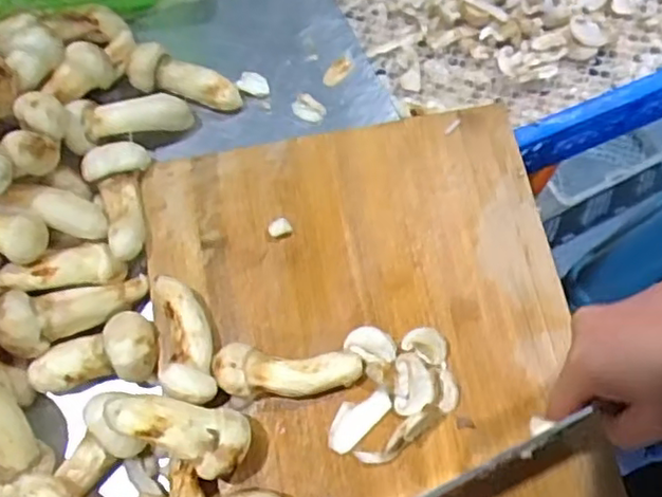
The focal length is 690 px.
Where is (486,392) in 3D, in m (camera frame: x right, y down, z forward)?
(0.102, 0.094, 0.448)

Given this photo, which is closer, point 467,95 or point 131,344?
point 131,344

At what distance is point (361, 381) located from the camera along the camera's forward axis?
1.476 feet

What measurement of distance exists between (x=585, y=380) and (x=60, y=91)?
398 mm

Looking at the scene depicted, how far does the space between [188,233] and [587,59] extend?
45.8cm

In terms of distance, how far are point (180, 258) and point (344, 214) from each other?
0.391 feet

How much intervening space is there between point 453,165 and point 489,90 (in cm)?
23.3

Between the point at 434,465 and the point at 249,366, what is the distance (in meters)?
0.134

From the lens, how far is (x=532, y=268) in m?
0.475

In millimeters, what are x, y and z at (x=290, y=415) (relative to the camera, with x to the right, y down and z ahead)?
(-26, 108, 445)

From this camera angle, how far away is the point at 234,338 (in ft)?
1.517

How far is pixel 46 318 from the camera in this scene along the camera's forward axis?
0.446 m

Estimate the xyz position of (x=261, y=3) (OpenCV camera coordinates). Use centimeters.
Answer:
(-5.9, -20.8, 58.2)

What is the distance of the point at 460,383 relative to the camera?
0.449 m

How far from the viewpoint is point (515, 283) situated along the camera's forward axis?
18.54 inches

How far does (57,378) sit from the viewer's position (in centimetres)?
45.0

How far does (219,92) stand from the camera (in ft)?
1.721

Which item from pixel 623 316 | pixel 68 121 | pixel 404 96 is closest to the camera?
pixel 623 316

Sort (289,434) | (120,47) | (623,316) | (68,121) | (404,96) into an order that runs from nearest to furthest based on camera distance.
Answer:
(623,316)
(289,434)
(68,121)
(120,47)
(404,96)

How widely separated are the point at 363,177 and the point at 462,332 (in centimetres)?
13.2

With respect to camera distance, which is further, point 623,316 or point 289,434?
point 289,434

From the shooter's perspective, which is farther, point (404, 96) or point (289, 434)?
point (404, 96)

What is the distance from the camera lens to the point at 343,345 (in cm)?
45.7
